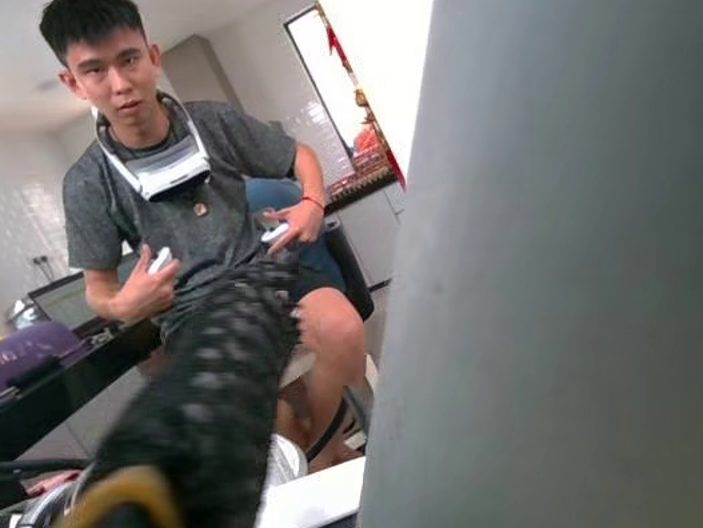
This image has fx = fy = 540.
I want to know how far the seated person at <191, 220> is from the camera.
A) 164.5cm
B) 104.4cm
B
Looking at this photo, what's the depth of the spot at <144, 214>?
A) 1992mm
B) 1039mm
B
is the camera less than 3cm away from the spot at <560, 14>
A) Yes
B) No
B
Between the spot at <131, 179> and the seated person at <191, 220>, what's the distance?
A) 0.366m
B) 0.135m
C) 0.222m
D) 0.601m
B
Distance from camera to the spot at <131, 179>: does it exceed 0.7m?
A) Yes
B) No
A
